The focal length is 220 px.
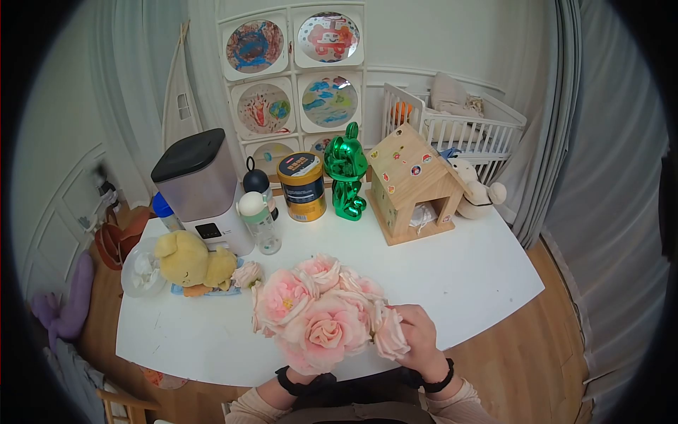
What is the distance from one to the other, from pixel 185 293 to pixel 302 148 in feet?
4.672

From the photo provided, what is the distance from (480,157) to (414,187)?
52.45 inches

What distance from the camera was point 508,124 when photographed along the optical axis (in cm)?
122.5

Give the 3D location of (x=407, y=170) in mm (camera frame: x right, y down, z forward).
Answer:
(152, -89, 509)

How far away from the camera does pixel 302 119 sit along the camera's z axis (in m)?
1.496

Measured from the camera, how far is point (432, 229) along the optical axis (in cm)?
61.2

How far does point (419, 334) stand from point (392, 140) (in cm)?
51.0

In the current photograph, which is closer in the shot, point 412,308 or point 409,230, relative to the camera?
point 412,308

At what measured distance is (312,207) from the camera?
0.625 metres

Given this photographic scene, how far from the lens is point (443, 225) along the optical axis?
0.616 m

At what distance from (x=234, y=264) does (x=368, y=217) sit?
1.355 feet

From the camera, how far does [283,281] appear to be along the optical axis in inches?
9.84

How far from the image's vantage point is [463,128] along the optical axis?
1.209 meters

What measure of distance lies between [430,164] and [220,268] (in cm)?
54.9

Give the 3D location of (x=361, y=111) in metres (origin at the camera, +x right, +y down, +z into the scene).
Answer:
(0.128, -0.721, 1.523)

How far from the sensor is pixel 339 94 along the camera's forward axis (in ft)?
4.744

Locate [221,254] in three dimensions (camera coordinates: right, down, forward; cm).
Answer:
(-30.2, 11.4, 46.5)

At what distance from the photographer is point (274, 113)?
1.425m

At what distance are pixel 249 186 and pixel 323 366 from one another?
0.498 m
